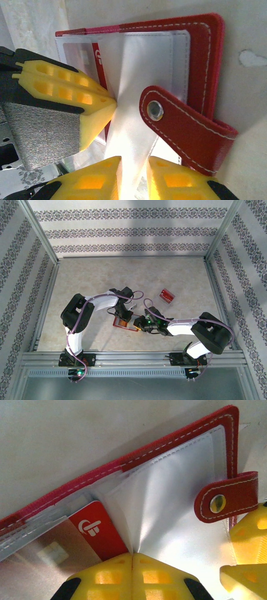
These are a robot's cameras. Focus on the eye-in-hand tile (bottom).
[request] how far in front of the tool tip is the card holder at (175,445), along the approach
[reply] 0.008m forward.
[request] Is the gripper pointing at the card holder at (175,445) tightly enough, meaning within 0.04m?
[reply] No.
